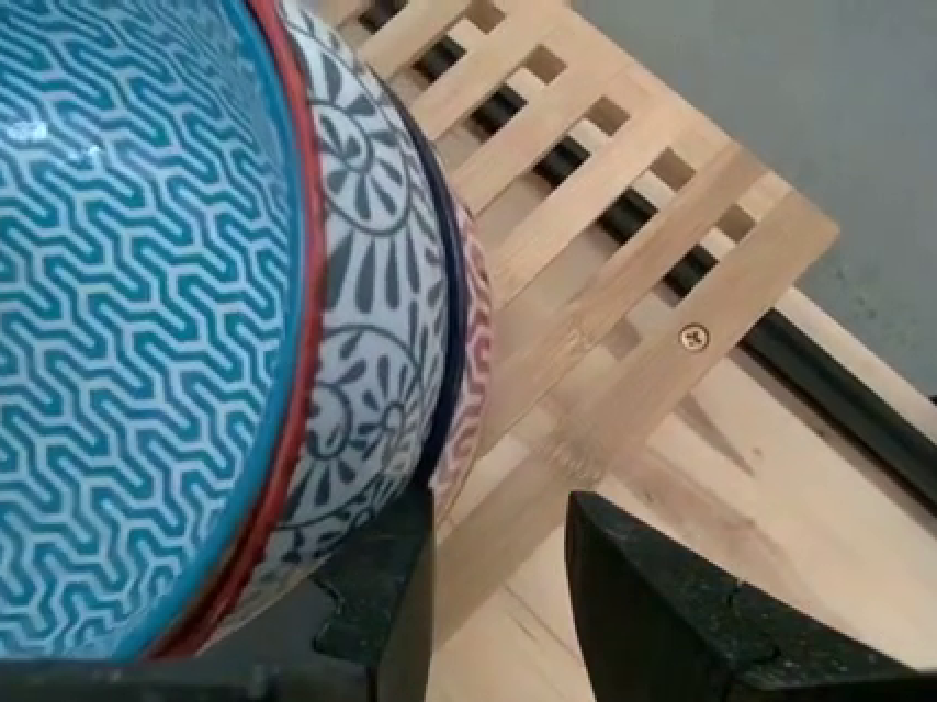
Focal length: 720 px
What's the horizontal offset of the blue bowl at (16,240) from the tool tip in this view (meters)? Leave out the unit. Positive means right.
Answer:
-0.080
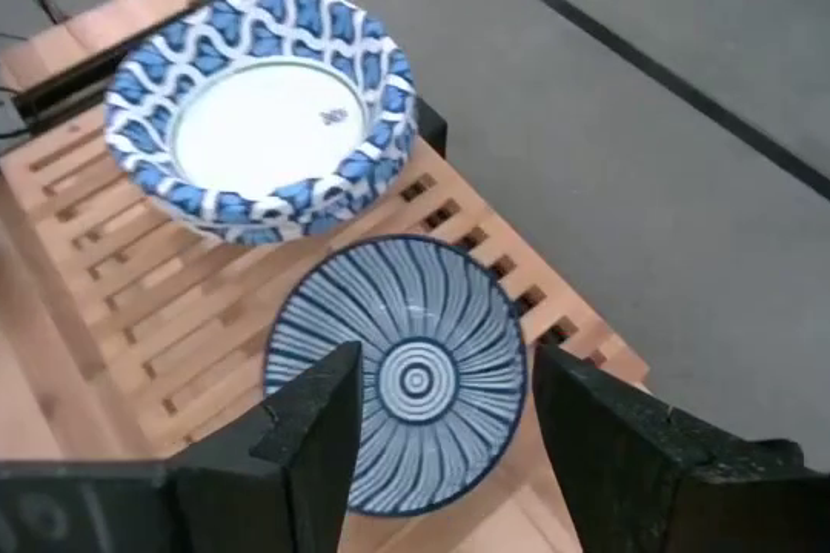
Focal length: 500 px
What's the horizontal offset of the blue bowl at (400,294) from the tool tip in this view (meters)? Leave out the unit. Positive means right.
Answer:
-0.014
